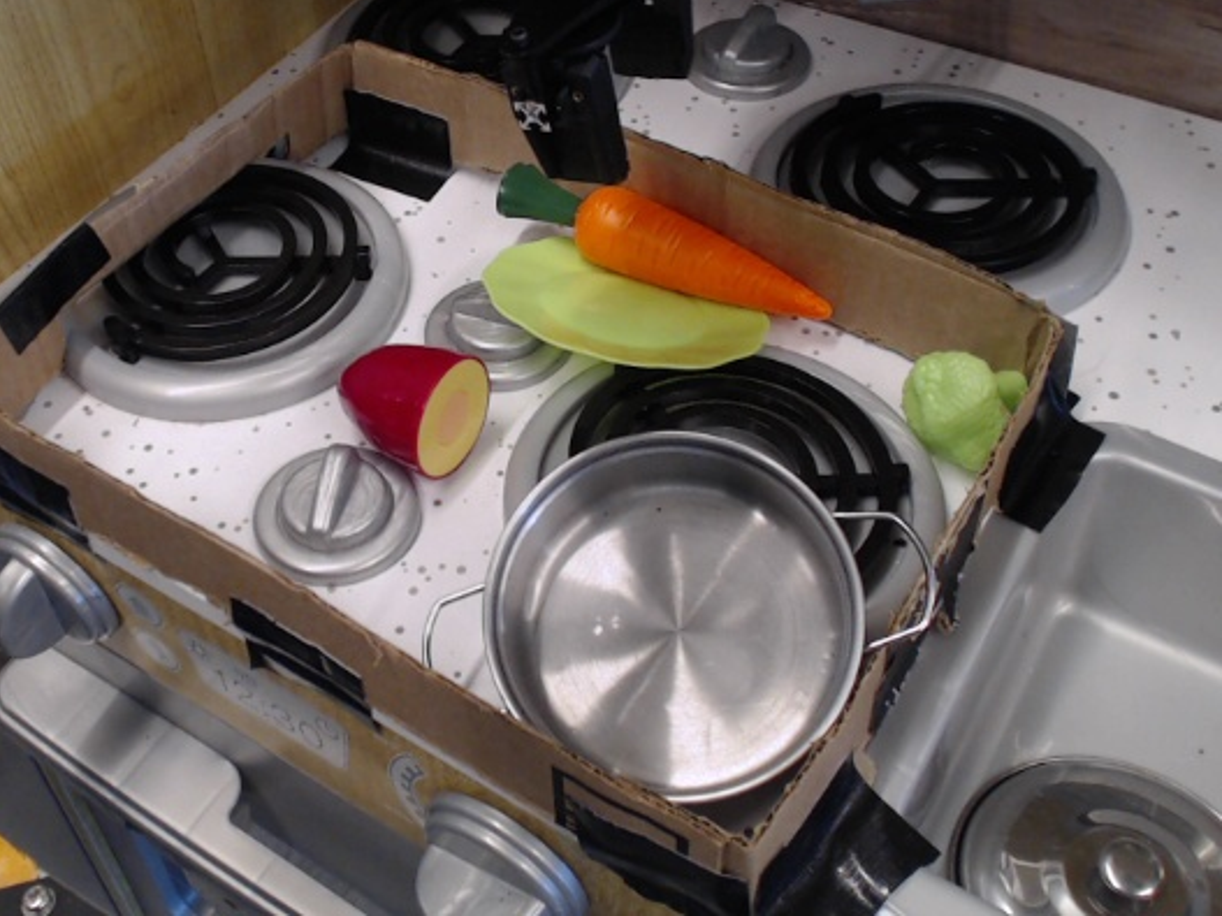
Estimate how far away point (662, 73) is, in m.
0.473
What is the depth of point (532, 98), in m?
0.401
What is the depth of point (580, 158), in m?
0.436
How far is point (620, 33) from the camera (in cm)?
46.9
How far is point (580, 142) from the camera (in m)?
0.430
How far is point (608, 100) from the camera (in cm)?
41.5
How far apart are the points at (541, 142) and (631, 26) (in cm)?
6.1
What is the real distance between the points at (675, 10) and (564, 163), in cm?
6.3
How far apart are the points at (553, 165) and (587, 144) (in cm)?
1.6
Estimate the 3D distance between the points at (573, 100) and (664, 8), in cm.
6.9
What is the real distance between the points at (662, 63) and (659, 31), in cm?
1.3
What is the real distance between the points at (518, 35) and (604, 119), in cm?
3.9
